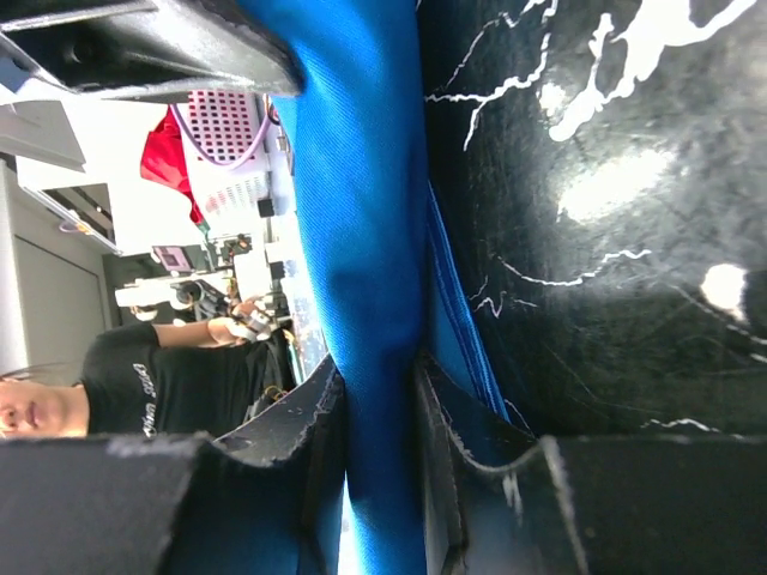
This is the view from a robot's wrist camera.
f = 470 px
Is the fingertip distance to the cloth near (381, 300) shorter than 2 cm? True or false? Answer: false
